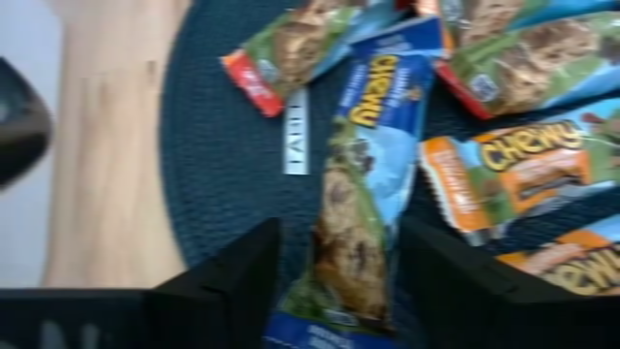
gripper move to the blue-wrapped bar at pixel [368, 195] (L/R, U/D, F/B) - right: 0.010 metres, up: 0.012 metres, forward: 0.006 metres
